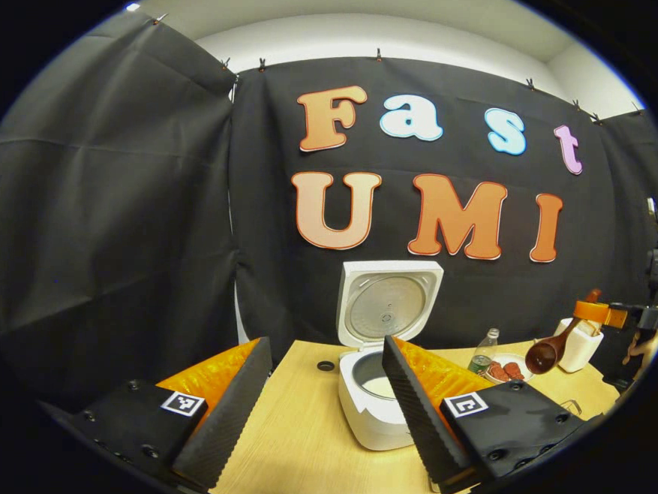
Which is at less depth: the spot at (448, 356) or the open rice cooker @ (374, 402)?

open rice cooker @ (374, 402)

Is it more than 200 cm from the camera to the spot at (485, 125)?

No

When you look at this photo, can you tell me which of the two, the spot at (443, 238) or the spot at (309, 267), is positioned farther away from the camera that took it?

spot at (309, 267)

how far behind the spot at (377, 313), depth-wise, is the spot at (506, 287), in cm?

21.3

From where this photo was taken, how far away is the spot at (295, 267), in cm?

94.1

